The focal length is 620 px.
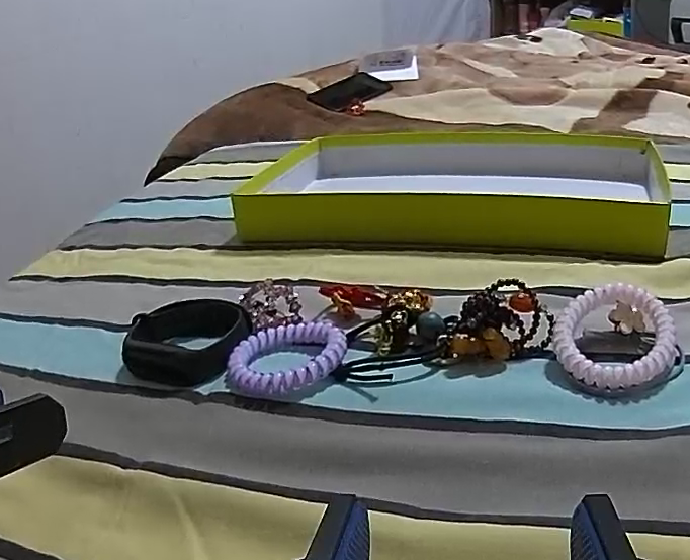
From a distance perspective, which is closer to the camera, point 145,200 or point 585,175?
point 585,175

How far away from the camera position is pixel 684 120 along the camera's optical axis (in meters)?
0.840

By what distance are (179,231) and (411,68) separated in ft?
2.822

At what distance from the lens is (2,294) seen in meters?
0.419

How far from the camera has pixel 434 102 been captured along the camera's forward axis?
1032 mm

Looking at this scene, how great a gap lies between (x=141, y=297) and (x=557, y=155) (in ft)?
1.054

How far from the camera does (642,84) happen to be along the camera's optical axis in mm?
1029

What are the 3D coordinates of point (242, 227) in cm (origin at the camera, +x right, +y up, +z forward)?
(-7.0, 3.6, 41.9)

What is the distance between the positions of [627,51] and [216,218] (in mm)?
1486

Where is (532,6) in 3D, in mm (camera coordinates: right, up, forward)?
(812, 1304, 2625)

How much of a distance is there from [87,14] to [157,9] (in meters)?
0.218

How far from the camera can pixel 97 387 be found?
28.7cm

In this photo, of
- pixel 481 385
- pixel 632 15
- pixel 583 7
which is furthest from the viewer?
pixel 583 7

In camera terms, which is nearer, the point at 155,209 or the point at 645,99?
the point at 155,209

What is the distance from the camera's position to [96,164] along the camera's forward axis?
1.633 m

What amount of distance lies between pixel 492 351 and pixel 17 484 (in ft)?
0.684

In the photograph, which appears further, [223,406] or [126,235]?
[126,235]

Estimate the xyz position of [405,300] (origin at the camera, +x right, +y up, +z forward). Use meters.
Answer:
(0.028, -0.010, 0.290)

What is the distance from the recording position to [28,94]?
144.2 centimetres

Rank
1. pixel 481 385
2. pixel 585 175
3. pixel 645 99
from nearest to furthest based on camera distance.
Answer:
pixel 481 385, pixel 585 175, pixel 645 99

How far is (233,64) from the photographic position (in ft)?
6.093

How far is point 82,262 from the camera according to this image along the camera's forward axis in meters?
0.443

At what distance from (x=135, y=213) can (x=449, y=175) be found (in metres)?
0.271
